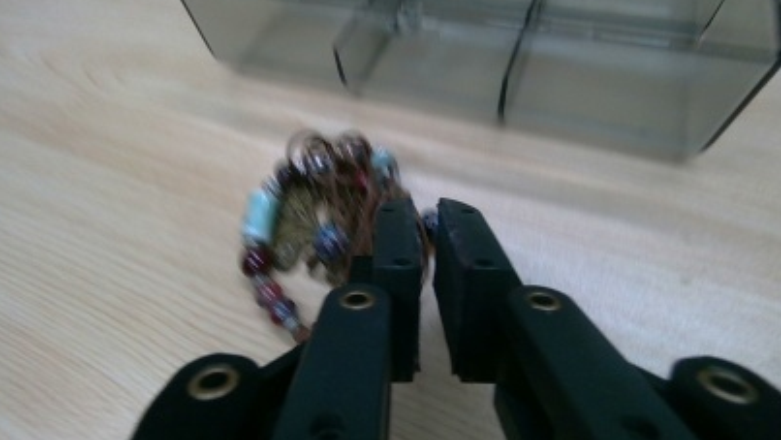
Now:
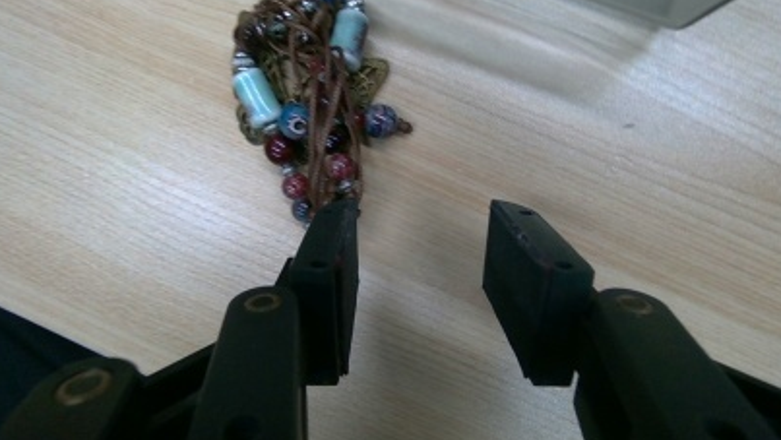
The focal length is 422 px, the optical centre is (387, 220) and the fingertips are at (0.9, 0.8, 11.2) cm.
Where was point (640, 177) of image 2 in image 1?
[721, 284]
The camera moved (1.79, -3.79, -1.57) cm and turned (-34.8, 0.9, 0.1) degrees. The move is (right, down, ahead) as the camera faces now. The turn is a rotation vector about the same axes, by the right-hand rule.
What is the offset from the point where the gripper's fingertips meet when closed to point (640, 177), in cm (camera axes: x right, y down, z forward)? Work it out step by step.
Match in image 1: (721, 284)
Lens distortion: small
Without the rotation = (721, 284) rotated by (34.8, -0.9, -0.1) degrees = (743, 13)
Shift in y = 13 − 177 = -164 px
Pixels from centre = 13 − 220 = -207 px
Depth = (focal length × move down − pixels from centre × move ahead) ÷ shift = (422 × (-3.79) − (-207) × (-1.57)) ÷ (-164) = (-1599.38 − 324.99) ÷ (-164) = -1924.37 ÷ (-164) = 11.7 cm
Right of the camera = (x − centre x) × depth ÷ focal length = (640 − 387) × 11.7 ÷ 422 = 7.0 cm
Down from the camera = (y − centre y) × depth ÷ focal length = (177 − 220) × 11.7 ÷ 422 = -1.2 cm
Offset = (right, down, depth) − fingertips = (7.0, -1.2, 11.7) − (0.9, 0.8, 11.2) = (6.1, -2.0, 0.5) cm
Between the fingers? no
